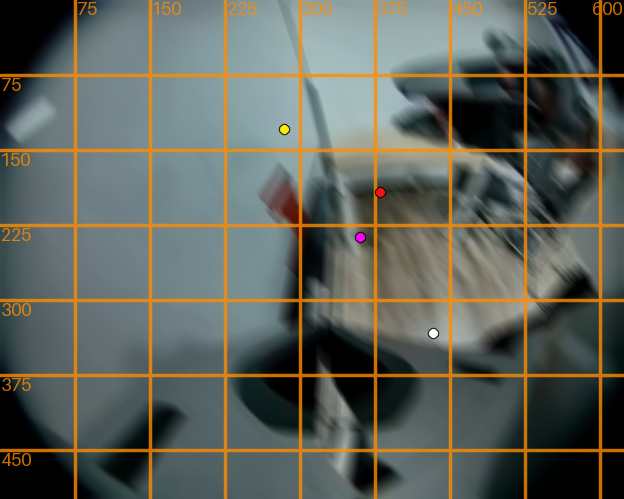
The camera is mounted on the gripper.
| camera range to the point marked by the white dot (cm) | 70.4 |
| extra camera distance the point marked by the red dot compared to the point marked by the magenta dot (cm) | 45.5 |
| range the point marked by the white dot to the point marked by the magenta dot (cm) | 89.5 |
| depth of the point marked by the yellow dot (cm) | 20.7 |
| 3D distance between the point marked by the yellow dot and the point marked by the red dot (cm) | 178.3 |
